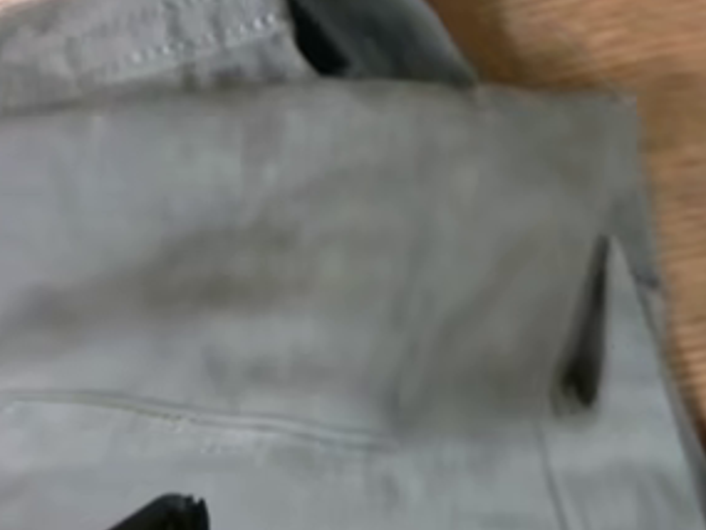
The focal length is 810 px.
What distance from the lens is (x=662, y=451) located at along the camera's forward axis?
0.160m

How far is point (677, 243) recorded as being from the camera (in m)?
0.152

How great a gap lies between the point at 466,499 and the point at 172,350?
7.3 cm

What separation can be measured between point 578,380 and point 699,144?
0.174ft

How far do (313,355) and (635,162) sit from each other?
0.077 metres

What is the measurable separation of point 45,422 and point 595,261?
140mm

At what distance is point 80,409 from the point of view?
20.4 centimetres

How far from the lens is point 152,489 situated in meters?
0.208

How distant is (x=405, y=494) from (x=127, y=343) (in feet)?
0.235

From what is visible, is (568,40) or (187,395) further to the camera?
(187,395)

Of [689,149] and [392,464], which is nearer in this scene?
[689,149]

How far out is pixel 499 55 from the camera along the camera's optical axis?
15.6 centimetres

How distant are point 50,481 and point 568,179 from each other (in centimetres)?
15.4

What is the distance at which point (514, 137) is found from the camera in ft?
0.478

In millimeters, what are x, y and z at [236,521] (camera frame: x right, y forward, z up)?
(-27, 201, -62)

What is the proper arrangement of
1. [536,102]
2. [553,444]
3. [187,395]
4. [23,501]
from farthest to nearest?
[23,501]
[187,395]
[553,444]
[536,102]

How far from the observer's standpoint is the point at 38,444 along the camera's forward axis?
21.4cm

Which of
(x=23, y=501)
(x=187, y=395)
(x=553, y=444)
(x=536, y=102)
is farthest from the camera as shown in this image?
(x=23, y=501)

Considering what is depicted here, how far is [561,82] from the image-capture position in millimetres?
153

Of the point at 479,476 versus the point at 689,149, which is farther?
the point at 479,476

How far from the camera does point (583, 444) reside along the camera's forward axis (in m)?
0.166

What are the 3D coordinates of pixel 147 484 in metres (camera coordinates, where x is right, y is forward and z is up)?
(-0.049, 0.208, -0.054)

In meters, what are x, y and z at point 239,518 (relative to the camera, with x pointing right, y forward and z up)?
(-0.026, 0.200, -0.061)
